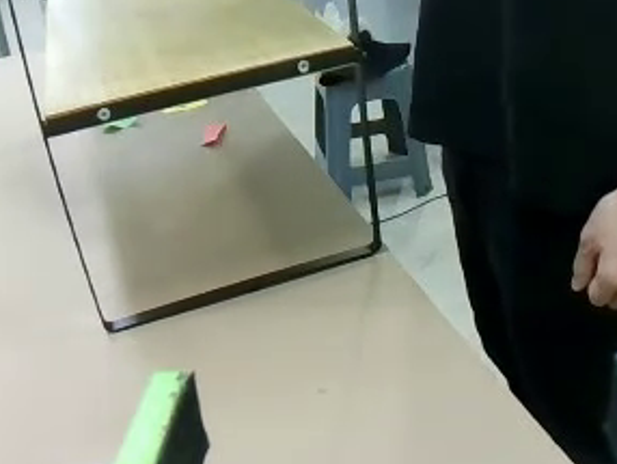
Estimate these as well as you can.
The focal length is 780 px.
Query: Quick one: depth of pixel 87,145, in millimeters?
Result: 818 mm
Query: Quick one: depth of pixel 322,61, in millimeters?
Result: 495 mm
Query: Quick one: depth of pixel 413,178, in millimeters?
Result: 2475 mm
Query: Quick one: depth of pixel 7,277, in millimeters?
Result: 612 mm
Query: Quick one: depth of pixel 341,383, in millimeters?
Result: 465 mm
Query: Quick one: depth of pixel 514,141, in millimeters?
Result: 643 mm
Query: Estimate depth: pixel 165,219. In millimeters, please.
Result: 663 mm
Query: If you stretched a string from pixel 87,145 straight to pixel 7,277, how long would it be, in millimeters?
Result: 244 mm
